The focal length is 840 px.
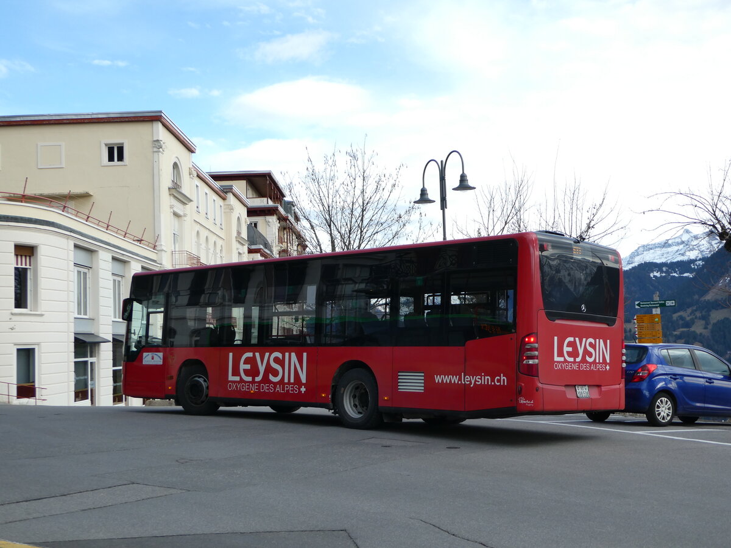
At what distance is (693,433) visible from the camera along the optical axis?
45.4ft

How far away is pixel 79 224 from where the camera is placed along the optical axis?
34656 mm

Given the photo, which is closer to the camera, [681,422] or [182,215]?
[681,422]

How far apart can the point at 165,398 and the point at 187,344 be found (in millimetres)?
1321

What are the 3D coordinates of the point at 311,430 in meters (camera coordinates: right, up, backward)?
(-0.91, -2.63, -14.10)

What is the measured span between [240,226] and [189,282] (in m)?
49.5

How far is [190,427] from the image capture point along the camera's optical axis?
14.7m

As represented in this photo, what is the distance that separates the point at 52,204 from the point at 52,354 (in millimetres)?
12046

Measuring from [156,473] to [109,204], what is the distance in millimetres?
37537

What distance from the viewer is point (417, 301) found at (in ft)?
43.3

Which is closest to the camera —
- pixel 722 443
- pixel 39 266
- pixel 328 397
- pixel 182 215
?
pixel 722 443

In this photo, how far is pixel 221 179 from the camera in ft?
240

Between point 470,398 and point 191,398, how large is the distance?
288 inches

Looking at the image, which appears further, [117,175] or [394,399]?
[117,175]

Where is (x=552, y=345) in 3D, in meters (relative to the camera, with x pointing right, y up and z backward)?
(2.69, -1.03, -12.06)

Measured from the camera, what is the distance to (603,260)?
43.6 ft

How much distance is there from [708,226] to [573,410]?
28.8 ft

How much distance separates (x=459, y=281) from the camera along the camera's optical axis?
1263 cm

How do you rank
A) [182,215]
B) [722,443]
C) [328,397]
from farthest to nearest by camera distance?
[182,215]
[328,397]
[722,443]

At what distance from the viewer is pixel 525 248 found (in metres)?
11.9

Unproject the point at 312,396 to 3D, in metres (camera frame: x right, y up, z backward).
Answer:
(-0.94, -2.17, -14.81)

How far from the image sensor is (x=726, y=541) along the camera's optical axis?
6.12 m

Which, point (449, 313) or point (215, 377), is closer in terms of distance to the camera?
point (449, 313)
